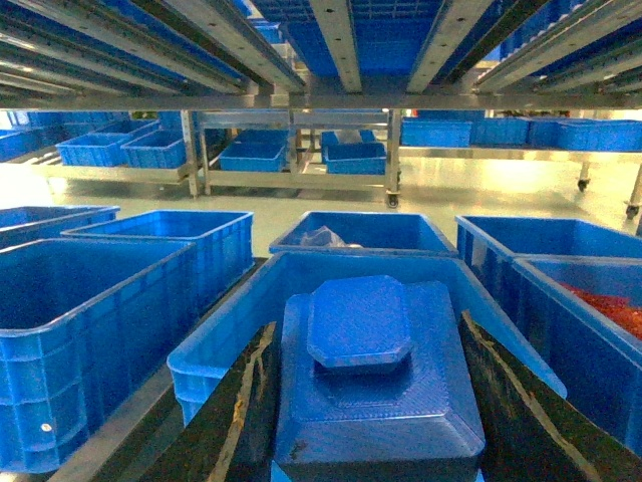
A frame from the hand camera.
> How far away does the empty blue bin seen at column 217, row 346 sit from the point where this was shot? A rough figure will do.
About 16 inches
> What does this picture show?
A blue object with a rounded top is held between two black, ridged gripper fingers in front of many blue bins on metal racks.
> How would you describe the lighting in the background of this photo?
Bright and indoor
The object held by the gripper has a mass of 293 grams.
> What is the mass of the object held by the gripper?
The held object has a mass of 293 grams.
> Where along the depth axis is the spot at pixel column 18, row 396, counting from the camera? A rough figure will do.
About 16 inches
